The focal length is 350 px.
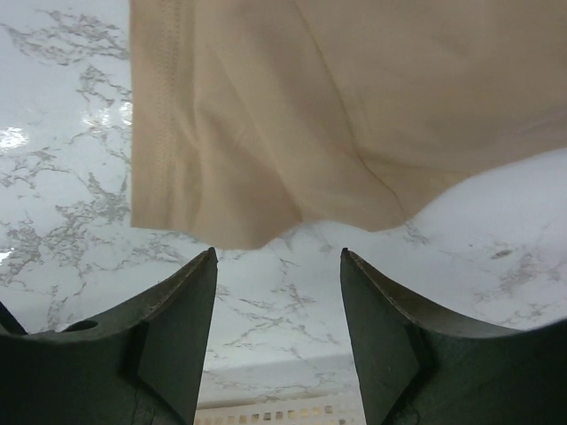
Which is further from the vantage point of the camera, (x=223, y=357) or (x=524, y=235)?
(x=223, y=357)

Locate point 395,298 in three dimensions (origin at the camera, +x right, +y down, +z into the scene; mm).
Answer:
(31, 23, 93)

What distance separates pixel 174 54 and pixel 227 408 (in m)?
0.293

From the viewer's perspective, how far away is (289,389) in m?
0.309

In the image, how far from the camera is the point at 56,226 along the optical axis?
0.219 metres

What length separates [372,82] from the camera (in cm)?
17.6

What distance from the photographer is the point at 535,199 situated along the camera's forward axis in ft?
0.697

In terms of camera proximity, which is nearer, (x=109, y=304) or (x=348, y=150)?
(x=348, y=150)

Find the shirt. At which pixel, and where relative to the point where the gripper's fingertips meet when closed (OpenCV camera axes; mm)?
(337, 106), offset (31, -77, 33)

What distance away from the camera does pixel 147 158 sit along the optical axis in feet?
0.640

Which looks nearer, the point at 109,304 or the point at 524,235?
the point at 524,235

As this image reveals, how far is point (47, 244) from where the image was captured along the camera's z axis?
227 mm

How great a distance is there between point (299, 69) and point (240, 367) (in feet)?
0.786

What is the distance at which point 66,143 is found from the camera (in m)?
0.192

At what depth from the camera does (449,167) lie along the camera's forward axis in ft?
0.655

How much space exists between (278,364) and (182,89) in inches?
8.95

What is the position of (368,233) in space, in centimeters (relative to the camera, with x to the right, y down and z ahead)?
(5.6, 1.3, 22.5)

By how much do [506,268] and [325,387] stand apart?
0.590ft
